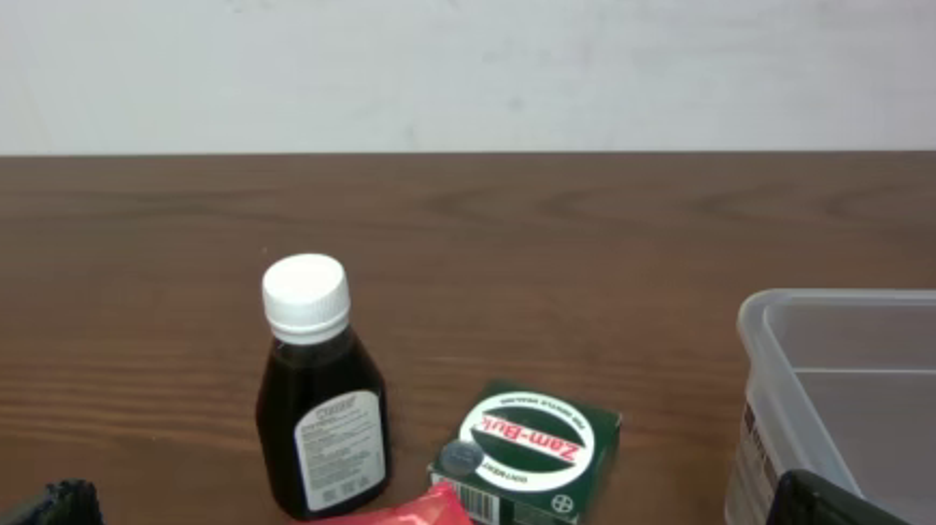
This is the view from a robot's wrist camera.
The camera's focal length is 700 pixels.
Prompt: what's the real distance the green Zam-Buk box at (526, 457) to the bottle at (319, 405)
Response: 8.8 centimetres

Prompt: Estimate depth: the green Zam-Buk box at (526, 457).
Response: 28.3 centimetres

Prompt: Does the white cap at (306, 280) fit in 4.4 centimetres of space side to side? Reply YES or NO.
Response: YES

